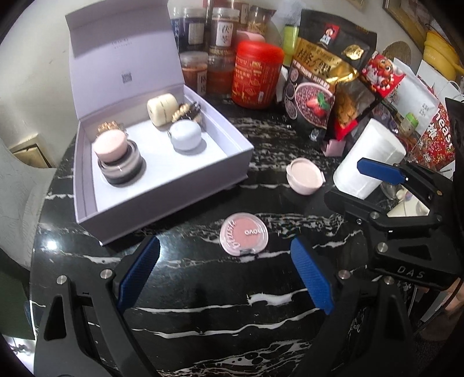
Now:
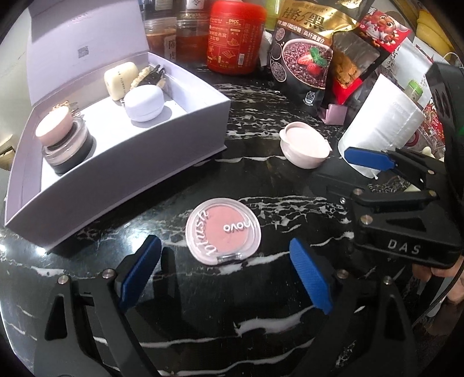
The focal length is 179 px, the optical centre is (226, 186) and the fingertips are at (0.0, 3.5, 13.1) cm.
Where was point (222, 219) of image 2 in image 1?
[243, 226]
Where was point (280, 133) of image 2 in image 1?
[287, 168]
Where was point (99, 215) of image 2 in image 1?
[154, 220]
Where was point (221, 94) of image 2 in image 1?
[247, 141]
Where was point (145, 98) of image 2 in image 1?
[188, 134]
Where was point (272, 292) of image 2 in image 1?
[273, 277]
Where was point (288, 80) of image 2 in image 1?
[298, 118]
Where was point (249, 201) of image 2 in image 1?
[261, 216]
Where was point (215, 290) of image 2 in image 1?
[236, 272]
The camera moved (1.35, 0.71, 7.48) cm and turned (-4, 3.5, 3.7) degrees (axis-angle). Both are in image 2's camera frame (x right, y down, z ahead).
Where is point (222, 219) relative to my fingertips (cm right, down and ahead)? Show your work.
In image 1: (243, 226)
Lens distortion: too large to triangulate
Estimated depth ≈ 13.2 cm
Right of the camera = (x - centre x) × depth / focal length = (222 - 226) × 13.2 / 179 = -0.3 cm
Down from the camera = (y - centre y) × depth / focal length = (219 - 186) × 13.2 / 179 = 2.4 cm
From the fingertips = (right, down, depth) - fingertips = (-0.3, 2.4, 13.2) - (0.0, 3.5, 13.1) = (-0.3, -1.1, 0.1) cm
Between the fingers? yes
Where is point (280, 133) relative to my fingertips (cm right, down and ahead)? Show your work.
In image 1: (287, 168)
Lens distortion: too large to triangulate
Estimated depth ≈ 18.2 cm
Right of the camera ≈ 5.9 cm
Down from the camera ≈ -5.7 cm
From the fingertips = (right, down, depth) - fingertips = (5.9, -5.7, 18.2) - (0.0, 3.5, 13.1) = (5.9, -9.2, 5.1) cm
Between the fingers? no
